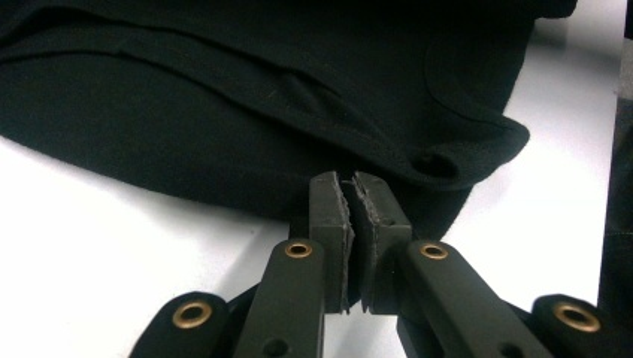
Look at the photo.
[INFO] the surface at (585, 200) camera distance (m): 0.147
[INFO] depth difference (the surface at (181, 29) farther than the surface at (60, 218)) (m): 0.052
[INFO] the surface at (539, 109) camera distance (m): 0.175
